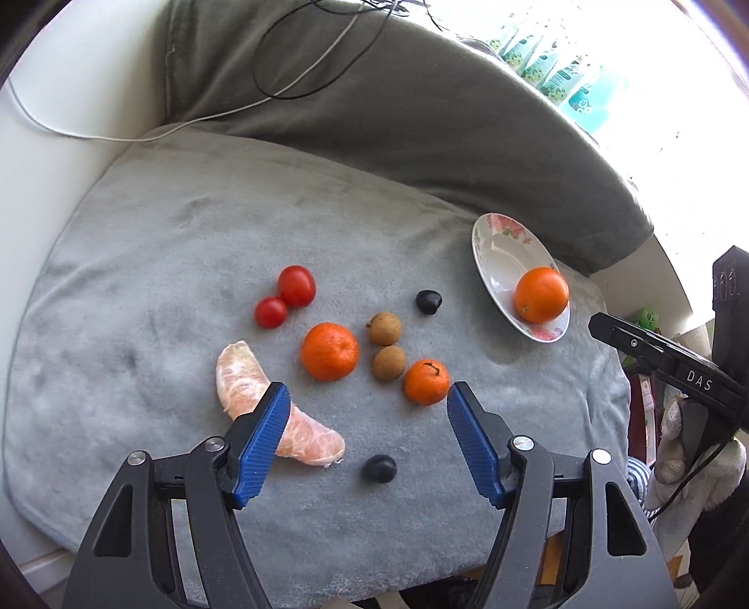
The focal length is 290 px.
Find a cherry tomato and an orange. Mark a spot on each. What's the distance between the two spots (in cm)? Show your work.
Cherry tomato: pixel (297, 288), depth ~ 20.8 cm
Orange: pixel (328, 354), depth ~ 18.7 cm
Gap across the image ~ 5.2 cm
Depth gap = 20.8 - 18.7 = 2.1 cm
Distance = sqrt(gap across the image**2 + depth gap**2) = sqrt(5.2**2 + 2.1**2) = 5.6 cm
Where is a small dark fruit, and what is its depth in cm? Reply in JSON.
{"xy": [380, 468], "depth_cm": 17.3}
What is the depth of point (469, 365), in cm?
25.9
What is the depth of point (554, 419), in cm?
26.9
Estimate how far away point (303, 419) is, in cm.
17.6
